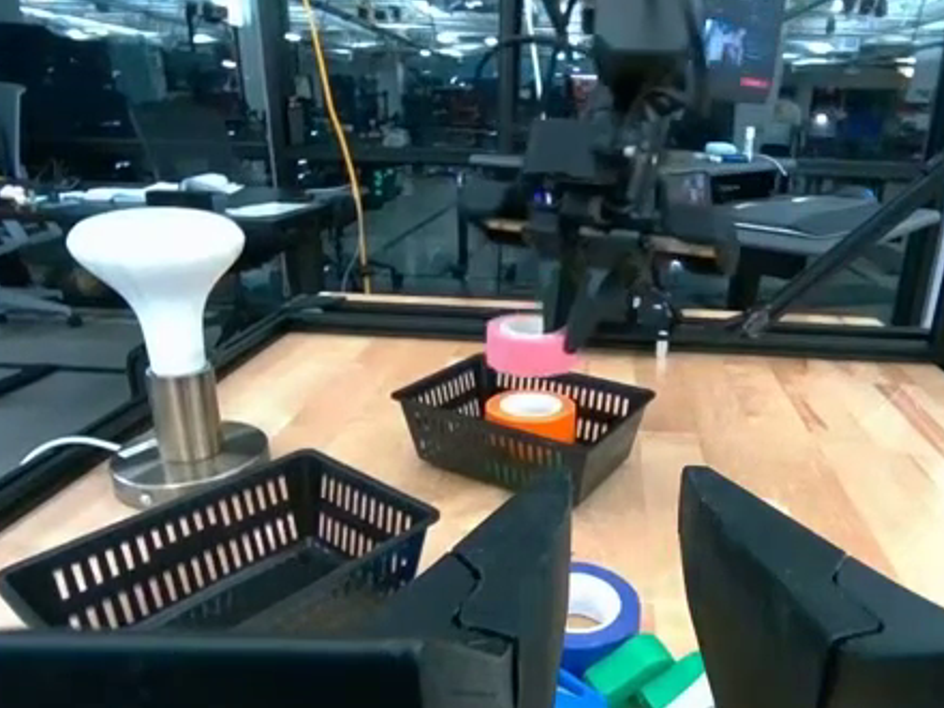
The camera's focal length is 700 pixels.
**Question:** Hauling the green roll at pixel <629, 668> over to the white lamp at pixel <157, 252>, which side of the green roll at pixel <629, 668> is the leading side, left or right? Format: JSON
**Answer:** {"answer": "left"}

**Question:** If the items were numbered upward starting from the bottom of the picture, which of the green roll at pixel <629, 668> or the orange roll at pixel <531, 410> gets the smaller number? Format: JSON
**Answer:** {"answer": "the green roll"}

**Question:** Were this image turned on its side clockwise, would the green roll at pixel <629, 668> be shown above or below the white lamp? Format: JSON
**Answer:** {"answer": "below"}

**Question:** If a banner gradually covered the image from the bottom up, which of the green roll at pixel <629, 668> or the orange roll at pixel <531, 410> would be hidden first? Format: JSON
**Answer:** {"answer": "the green roll"}

